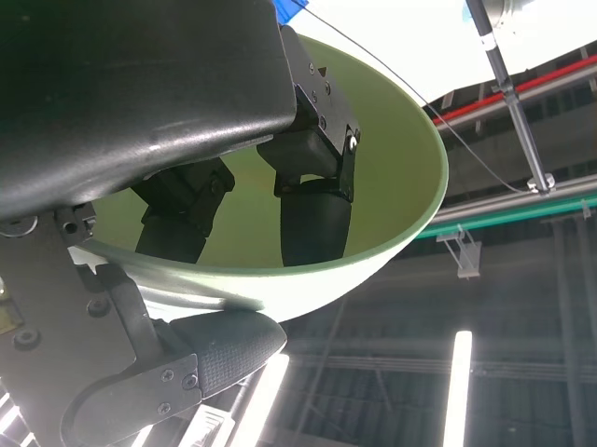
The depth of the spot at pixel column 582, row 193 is 2.52 meters.
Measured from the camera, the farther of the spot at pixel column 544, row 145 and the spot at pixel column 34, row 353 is the spot at pixel column 544, row 145.
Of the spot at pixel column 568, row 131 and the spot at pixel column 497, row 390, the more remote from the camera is the spot at pixel column 568, row 131.
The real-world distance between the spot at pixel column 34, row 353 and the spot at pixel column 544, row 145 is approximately 4.22 meters.
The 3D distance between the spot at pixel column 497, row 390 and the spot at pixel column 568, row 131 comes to 2.47 meters.
